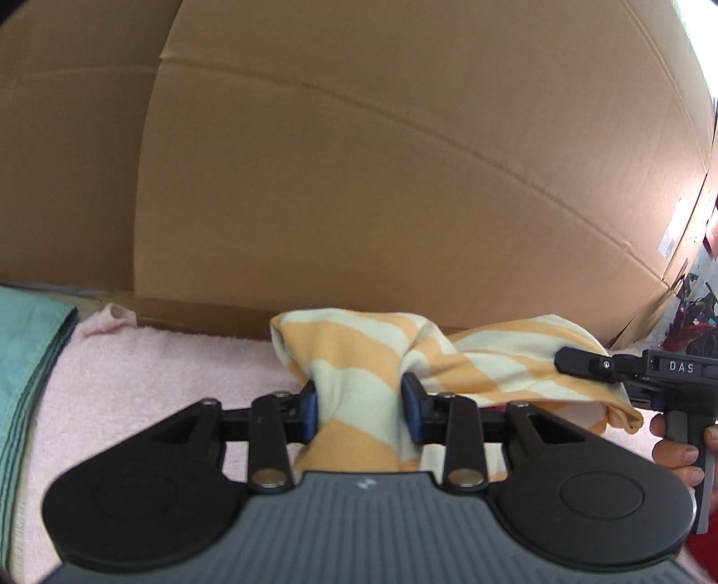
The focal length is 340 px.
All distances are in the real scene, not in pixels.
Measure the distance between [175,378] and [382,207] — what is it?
15.8 centimetres

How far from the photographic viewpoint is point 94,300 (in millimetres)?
180

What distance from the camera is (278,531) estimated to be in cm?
4.4

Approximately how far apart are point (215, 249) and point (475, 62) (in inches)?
7.15

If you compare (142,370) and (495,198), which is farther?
(495,198)

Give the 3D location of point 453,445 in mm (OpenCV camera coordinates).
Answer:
(19, 34, 71)

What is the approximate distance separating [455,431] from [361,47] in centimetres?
16.5

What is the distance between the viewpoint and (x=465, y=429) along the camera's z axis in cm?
7.9

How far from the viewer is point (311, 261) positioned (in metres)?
0.200

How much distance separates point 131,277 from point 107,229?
39 millimetres

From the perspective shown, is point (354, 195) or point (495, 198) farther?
point (495, 198)

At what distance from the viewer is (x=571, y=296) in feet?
1.058

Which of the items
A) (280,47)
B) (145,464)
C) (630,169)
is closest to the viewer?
(145,464)

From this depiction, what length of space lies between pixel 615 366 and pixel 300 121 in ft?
0.747

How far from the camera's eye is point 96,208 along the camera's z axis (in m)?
0.159

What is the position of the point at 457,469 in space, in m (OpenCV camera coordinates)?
(0.018, 0.035, 0.062)

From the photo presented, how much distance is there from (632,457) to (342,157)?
0.569ft

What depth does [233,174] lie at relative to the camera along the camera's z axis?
0.150 m

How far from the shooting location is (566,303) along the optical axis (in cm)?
32.7

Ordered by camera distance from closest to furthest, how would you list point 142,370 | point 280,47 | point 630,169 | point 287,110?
point 280,47 → point 287,110 → point 142,370 → point 630,169

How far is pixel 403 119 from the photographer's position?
159mm

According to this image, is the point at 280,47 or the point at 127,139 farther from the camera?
the point at 127,139

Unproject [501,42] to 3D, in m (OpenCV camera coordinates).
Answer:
(0.077, -0.150, 0.141)
